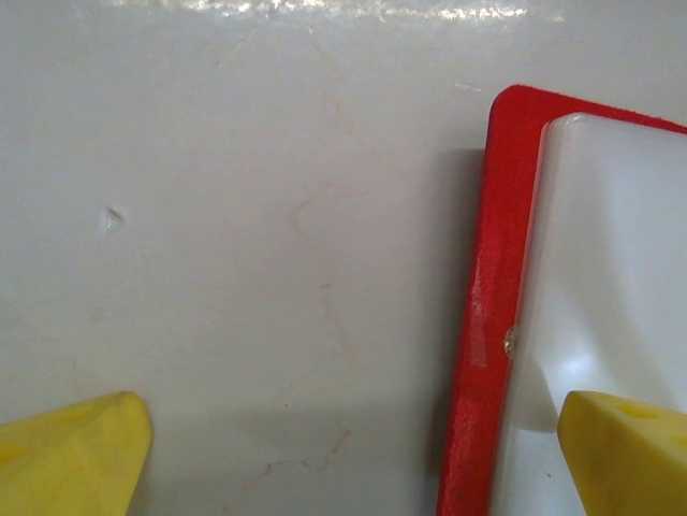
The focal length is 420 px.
What's the range from the camera to the spot at pixel (626, 440)? In cm, please. Format: JSON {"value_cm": 7.2}
Guess how far the spot at pixel (53, 260) is from the lens. In cm, please. Format: JSON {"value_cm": 9.0}
Please give distance of the spot at pixel (53, 260) from the spot at pixel (441, 229). In cm, please. Format: JSON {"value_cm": 8.7}
For this image, determine the depth of the spot at pixel (142, 325). In cm, please. Format: JSON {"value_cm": 9.3}
Where along the depth axis is the spot at pixel (441, 229), counting from the camera? In cm, please. Format: JSON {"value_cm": 10.2}
The spot at pixel (353, 116) is how far from the camera? In cm, please. Format: JSON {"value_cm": 9.8}
Find the depth of the spot at pixel (190, 20). In cm, please. Format: JSON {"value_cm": 9.3}
How far from the camera would you say the spot at pixel (394, 33) is? In cm, please. Format: JSON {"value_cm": 9.9}
